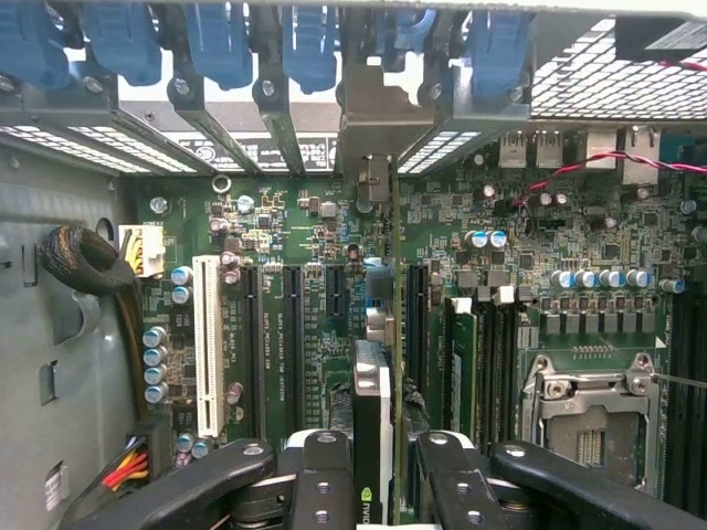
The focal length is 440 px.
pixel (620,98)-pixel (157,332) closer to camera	Pixel (620,98)
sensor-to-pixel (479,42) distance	3.8 in
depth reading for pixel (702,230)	8.9 in
